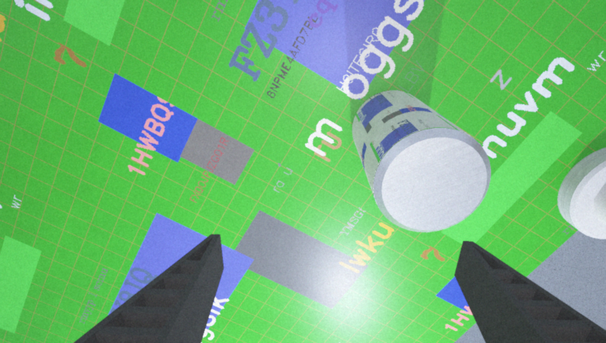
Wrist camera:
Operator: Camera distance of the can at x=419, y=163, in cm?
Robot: 18.4 centimetres
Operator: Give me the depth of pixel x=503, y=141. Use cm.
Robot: 30.4 centimetres
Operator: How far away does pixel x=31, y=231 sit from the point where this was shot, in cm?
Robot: 35.6 centimetres
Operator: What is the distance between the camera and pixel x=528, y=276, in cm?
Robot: 150.9 centimetres
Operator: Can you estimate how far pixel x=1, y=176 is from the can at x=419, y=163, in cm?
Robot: 38.9 centimetres
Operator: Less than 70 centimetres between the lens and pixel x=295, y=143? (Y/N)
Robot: Y
